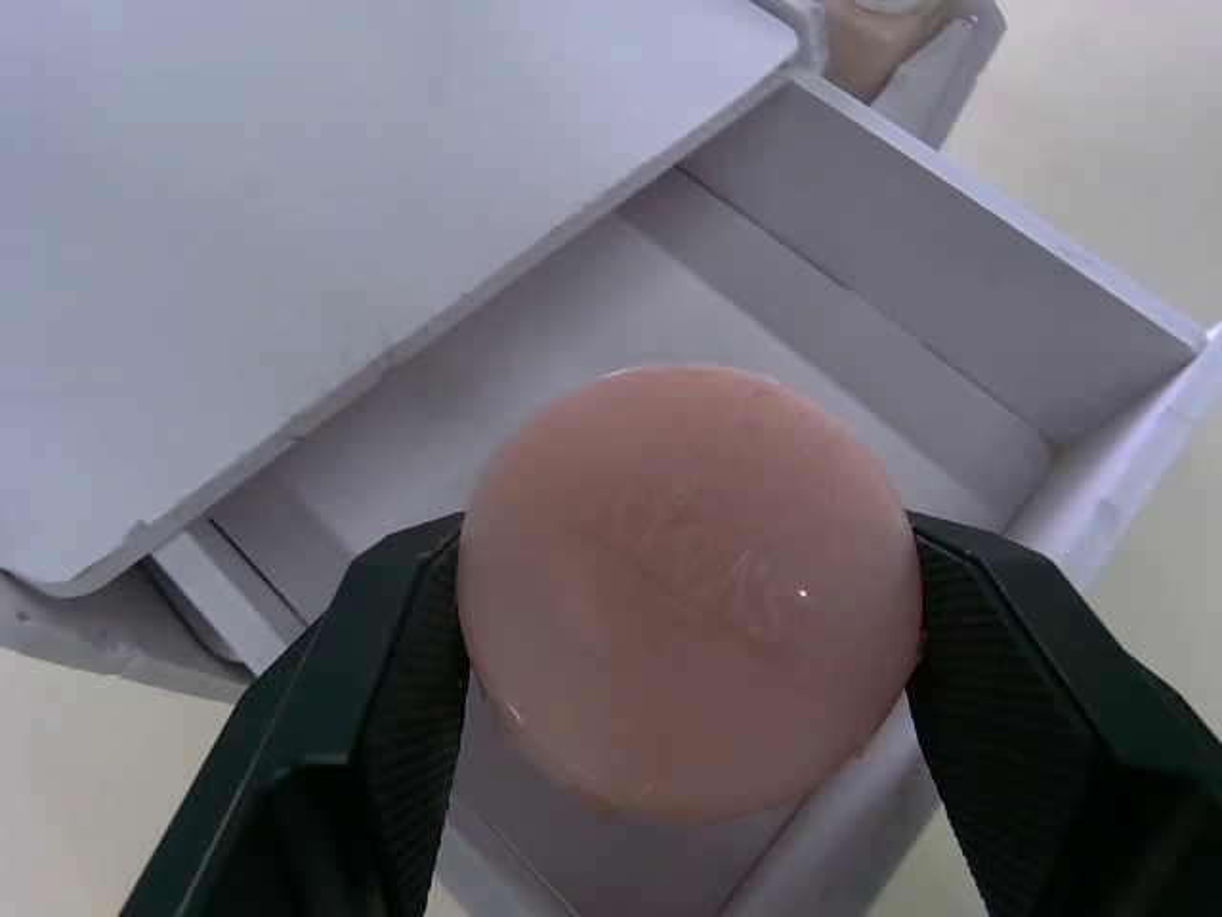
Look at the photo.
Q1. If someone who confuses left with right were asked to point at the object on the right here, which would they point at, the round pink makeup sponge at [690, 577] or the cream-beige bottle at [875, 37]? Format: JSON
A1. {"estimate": "the round pink makeup sponge"}

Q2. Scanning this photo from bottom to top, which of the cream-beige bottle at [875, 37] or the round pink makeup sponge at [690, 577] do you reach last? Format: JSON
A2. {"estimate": "the cream-beige bottle"}

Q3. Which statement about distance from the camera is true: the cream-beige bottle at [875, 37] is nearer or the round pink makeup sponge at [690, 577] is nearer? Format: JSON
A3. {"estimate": "the round pink makeup sponge is nearer"}

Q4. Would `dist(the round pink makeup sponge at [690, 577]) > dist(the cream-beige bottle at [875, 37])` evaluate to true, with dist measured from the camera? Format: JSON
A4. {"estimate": "no"}

